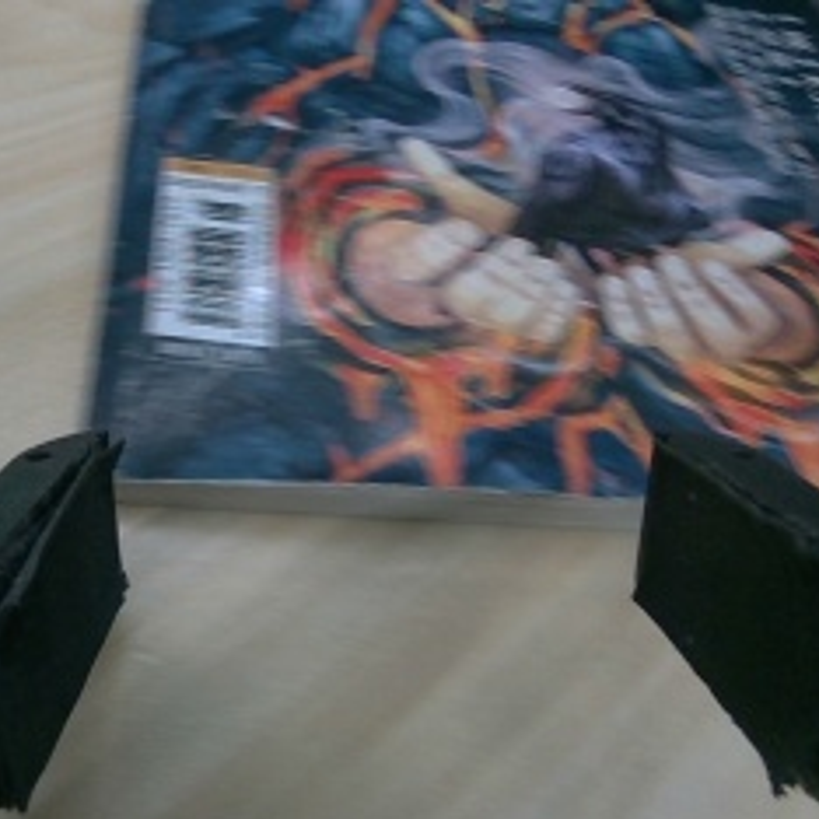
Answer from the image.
how wide the white barcode label is (mm)? Number only. Answer: 21
